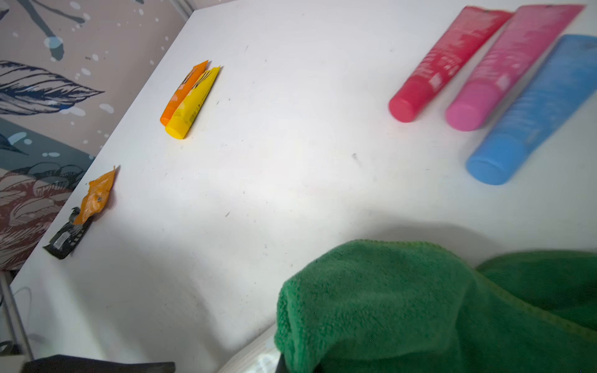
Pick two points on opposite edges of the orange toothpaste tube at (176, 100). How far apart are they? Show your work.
True size ≈ 13.3 cm
Edges: (161, 122), (203, 62)
Size in the image = √((203 - 161)² + (122 - 62)²) = 73 px
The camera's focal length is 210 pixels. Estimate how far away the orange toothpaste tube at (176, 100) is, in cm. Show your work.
Distance from the camera = focal length · true size / size in the image = 210 · 13.3 / 73 = 38.3 cm
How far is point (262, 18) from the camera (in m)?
0.381
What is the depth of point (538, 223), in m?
0.143
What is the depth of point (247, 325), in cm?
19.2
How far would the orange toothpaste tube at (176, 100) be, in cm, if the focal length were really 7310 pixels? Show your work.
Distance from the camera = focal length · true size / size in the image = 7310 · 13.3 / 73 = 1331.8 cm
